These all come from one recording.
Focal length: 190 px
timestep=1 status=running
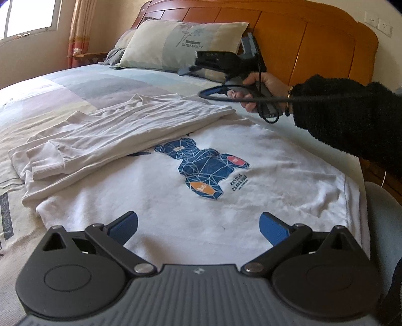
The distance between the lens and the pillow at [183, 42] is 770 millimeters.
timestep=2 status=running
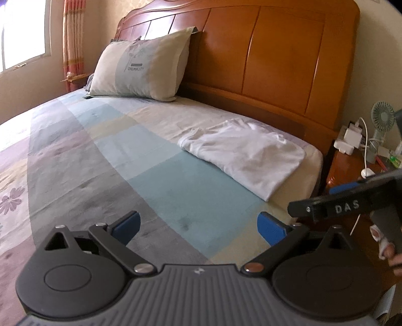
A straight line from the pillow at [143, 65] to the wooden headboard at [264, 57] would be 527 millimeters long.
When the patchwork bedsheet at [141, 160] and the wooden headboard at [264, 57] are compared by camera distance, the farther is the wooden headboard.
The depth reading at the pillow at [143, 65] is 745 millimeters.
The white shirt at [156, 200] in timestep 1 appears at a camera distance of 189 millimeters.
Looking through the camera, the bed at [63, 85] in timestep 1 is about 534 millimeters away.
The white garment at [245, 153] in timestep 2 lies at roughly 430 millimeters from the camera.
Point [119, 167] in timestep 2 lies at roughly 428 millimeters from the camera.
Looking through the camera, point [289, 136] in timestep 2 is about 585 millimeters away.
